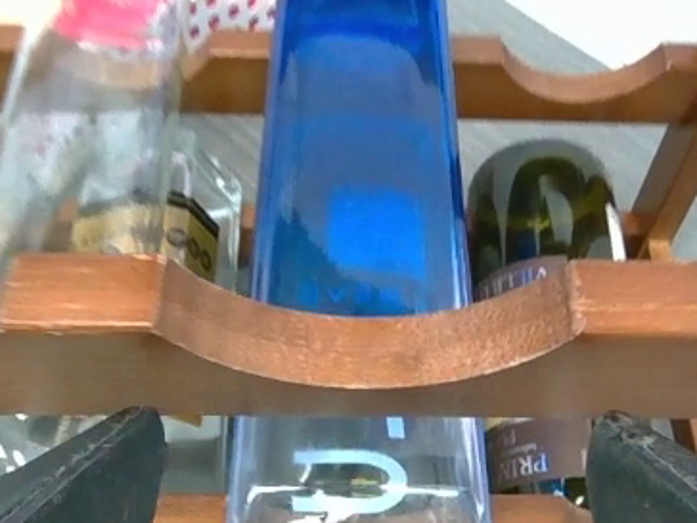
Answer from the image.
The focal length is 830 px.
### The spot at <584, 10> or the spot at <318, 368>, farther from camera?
the spot at <584, 10>

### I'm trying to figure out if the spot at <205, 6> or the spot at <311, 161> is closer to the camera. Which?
the spot at <311, 161>

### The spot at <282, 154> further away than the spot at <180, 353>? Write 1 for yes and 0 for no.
1

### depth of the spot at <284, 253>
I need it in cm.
23.2 cm

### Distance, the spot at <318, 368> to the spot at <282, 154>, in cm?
11.6 cm

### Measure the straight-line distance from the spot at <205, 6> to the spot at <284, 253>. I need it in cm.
30.7 cm

